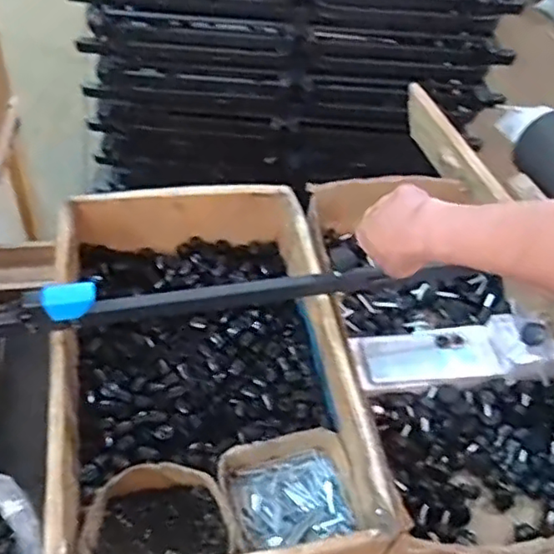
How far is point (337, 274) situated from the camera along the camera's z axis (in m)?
0.780

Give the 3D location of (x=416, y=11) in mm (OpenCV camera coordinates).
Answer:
(343, -652, 1482)

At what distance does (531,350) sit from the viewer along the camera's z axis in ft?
2.918

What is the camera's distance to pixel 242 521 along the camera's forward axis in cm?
76.6

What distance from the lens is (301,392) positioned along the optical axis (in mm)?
866

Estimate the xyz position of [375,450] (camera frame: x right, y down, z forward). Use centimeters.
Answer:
(10.9, 19.1, 71.2)

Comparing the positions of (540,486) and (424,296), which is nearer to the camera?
(540,486)

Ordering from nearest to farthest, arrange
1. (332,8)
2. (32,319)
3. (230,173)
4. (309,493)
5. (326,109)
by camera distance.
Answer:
(32,319)
(309,493)
(332,8)
(326,109)
(230,173)

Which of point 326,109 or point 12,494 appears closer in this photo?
point 12,494

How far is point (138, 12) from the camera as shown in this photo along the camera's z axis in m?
1.483

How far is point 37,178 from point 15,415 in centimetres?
170.9

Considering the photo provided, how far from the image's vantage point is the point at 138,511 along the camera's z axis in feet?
2.523

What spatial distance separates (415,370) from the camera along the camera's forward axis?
89.5cm

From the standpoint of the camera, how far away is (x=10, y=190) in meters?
1.387

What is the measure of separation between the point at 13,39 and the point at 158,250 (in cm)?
159.6

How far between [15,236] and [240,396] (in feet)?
2.631

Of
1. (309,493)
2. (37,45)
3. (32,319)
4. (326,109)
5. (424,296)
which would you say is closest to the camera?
(32,319)

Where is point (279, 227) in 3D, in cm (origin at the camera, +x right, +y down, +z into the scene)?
(0.5, -8.3, 102.5)

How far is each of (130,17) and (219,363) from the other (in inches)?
39.48

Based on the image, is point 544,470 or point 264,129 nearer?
point 544,470

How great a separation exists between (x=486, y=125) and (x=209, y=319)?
1.133 m

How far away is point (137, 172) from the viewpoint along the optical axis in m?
1.850

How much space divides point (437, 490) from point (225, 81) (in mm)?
1157
